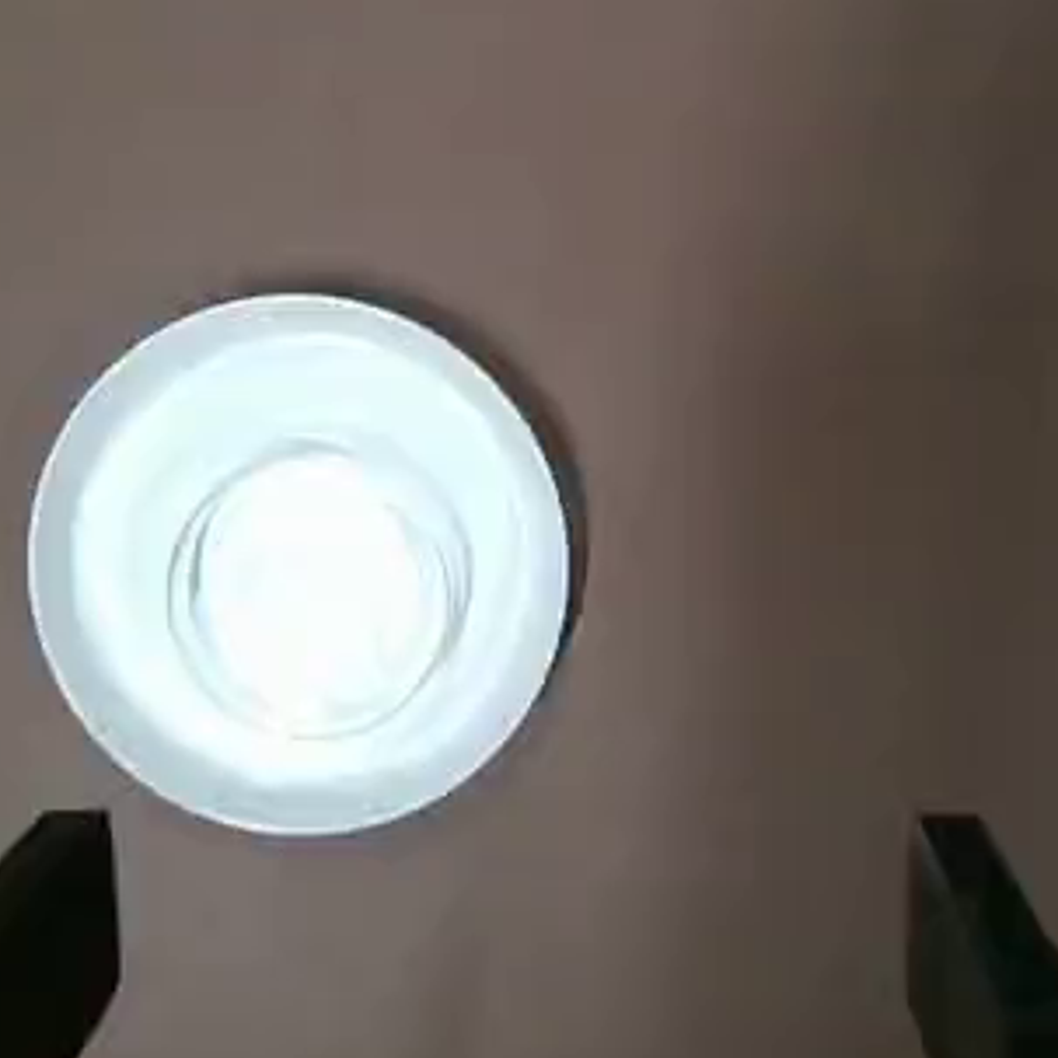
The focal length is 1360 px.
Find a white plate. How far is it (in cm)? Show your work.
Position in the image: (302, 549)
Opposite edges: (29, 563), (567, 563)
Apparent size = 567 - 29 = 538 px
Actual size ~ 18.5 cm
Distance from the camera = focal length * actual size / apparent size = 1360 * 18.5 / 538 = 46.8 cm
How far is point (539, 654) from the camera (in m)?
0.464
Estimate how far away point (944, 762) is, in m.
0.476
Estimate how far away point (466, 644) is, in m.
0.471
